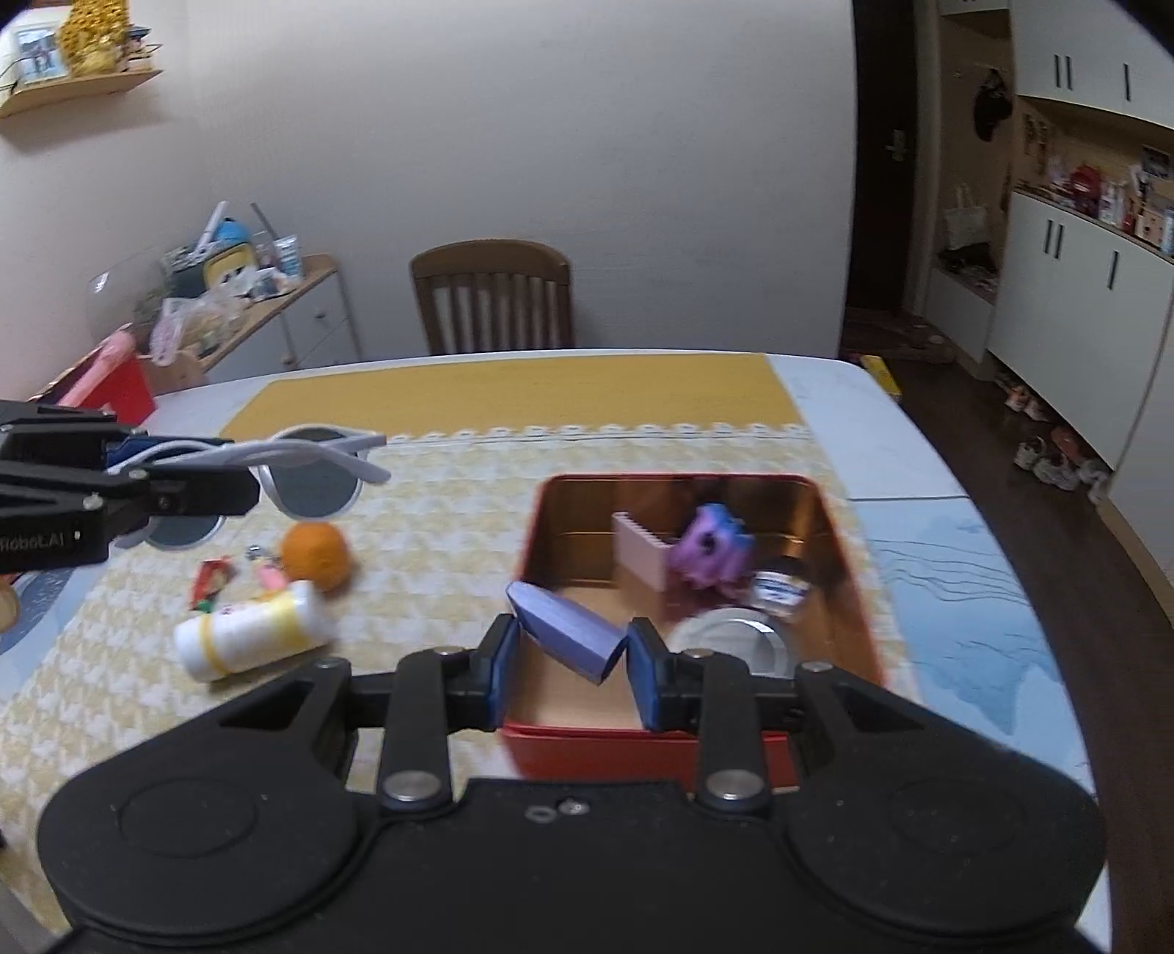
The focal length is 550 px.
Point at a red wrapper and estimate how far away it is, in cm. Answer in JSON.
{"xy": [210, 584], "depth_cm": 37.3}
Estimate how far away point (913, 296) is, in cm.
252.5
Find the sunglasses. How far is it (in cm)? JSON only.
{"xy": [309, 478], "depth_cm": 19.3}
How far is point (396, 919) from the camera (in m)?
0.036
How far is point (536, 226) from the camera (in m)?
1.172
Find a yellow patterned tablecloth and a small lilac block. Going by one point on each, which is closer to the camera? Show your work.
Yellow patterned tablecloth: at (441, 529), depth: about 42.3 cm
Small lilac block: at (566, 632), depth: about 13.7 cm
Depths: 13.7 < 42.3
Answer: small lilac block
